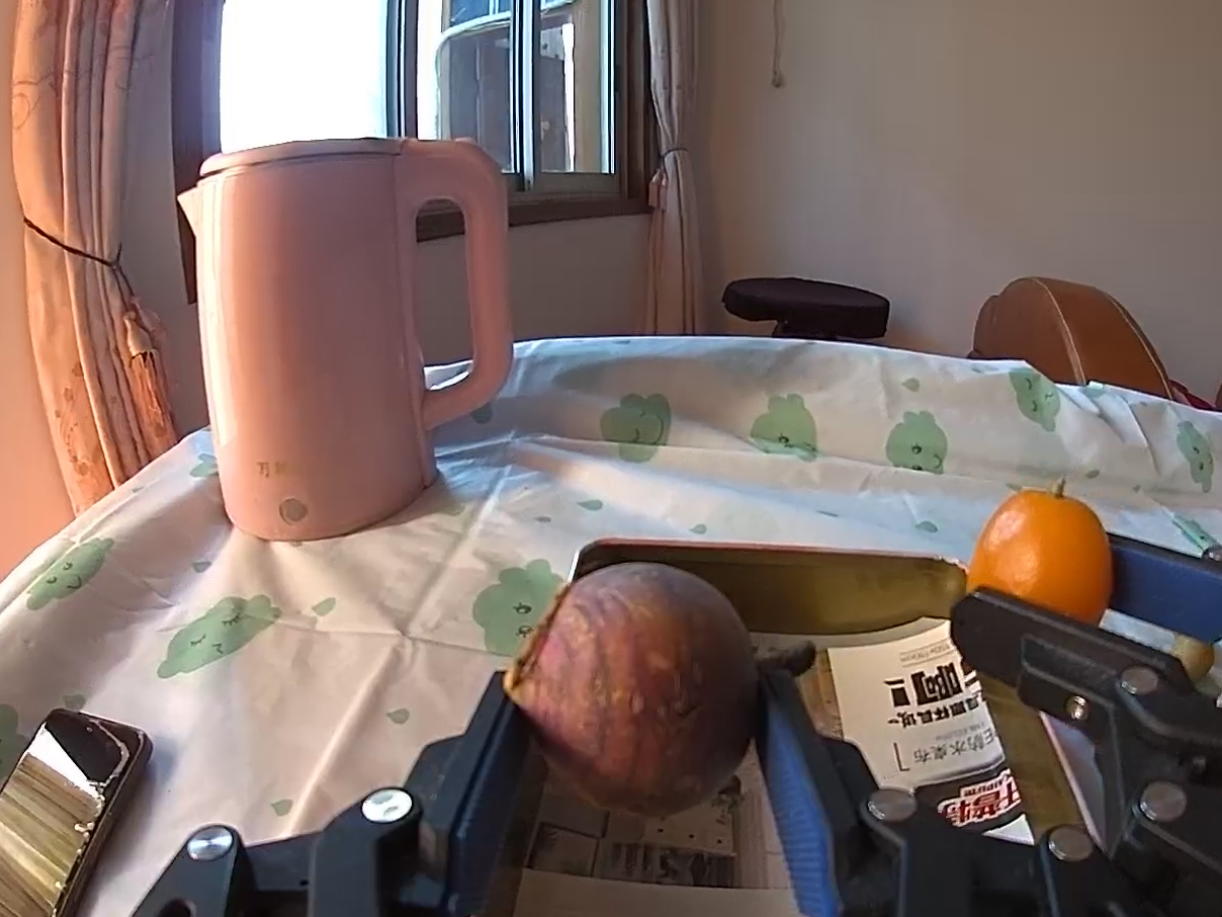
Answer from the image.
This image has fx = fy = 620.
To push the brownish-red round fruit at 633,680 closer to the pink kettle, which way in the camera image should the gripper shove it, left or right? Left
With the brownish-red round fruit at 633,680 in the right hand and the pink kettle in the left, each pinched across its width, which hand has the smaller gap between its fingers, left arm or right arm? Right arm
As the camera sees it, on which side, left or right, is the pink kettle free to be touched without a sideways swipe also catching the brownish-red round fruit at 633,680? Left
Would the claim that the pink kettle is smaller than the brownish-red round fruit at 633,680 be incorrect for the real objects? Yes
